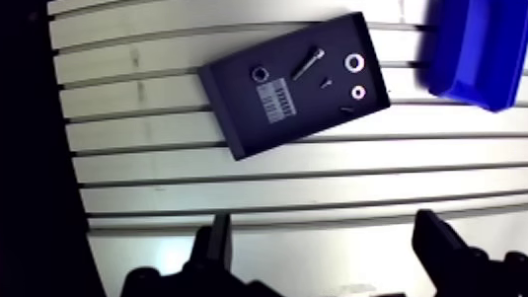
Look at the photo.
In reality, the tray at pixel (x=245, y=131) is 129 mm wide.
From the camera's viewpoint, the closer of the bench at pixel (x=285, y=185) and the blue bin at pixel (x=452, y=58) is the blue bin.
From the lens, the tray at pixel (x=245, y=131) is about 486 mm away.
